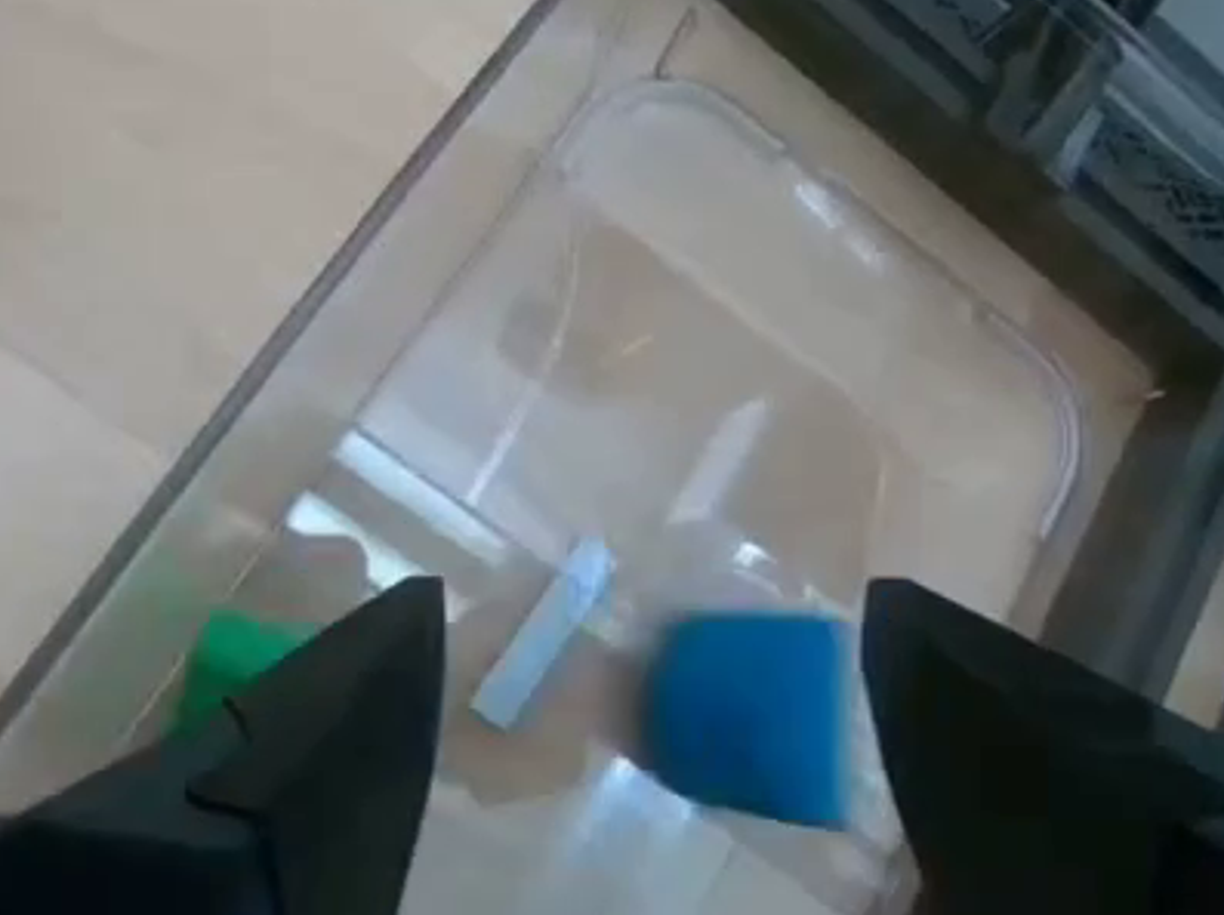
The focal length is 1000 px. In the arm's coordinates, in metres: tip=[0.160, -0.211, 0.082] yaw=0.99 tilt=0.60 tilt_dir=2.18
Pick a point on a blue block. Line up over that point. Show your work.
Blue block: at (750, 713)
Where the gripper would land: (505, 622)
Error right in the image ≈ 0.042 m
Error up in the image ≈ -0.017 m
Image right, in the arm's axes = (cos(yaw), sin(yaw)) = (cos(0.99), sin(0.99)) = (0.549, 0.836)
Image up, in the arm's axes = (-sin(yaw), cos(yaw)) = (-0.836, 0.549)
Move = error right × image right + error up × image up = 0.042 × (0.549, 0.836) + (-0.017) × (-0.836, 0.549) = (0.037, 0.026) m
Target = tip + move = (0.160, -0.211) + (0.037, 0.026) = (0.197, -0.185) m
Length of the move = √(0.037² + 0.026²) = 0.045 m
Lined up before the move (within 0.02 m)? 0.045 ≥ 0.02, so no
